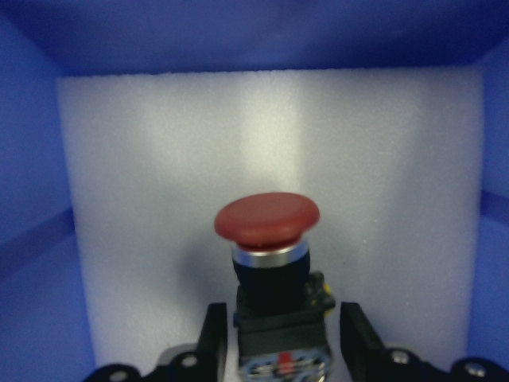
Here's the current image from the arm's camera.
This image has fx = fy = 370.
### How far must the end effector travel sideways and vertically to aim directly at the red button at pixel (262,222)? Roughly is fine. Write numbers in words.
One centimetre left / five centimetres up

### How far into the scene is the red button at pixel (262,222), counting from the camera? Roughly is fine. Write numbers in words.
Thirteen centimetres

